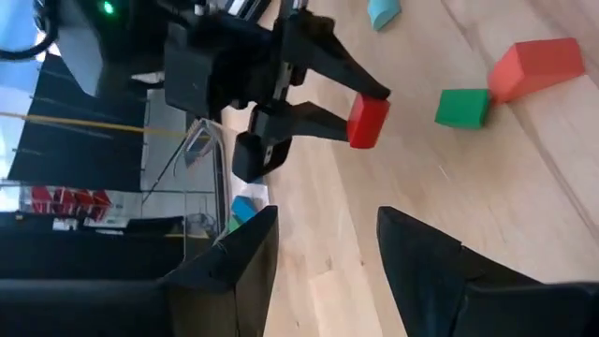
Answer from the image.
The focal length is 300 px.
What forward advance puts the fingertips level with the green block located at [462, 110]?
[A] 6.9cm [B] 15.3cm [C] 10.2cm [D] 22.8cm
[B] 15.3cm
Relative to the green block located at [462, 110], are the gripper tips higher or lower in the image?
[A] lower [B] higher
[A] lower
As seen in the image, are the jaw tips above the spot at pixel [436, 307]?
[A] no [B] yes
[B] yes
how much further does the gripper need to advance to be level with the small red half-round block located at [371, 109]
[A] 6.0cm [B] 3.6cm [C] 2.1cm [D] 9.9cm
[D] 9.9cm
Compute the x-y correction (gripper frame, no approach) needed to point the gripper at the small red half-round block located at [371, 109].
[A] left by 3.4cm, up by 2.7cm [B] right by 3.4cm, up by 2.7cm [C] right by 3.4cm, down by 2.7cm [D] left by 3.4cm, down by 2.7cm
[B] right by 3.4cm, up by 2.7cm
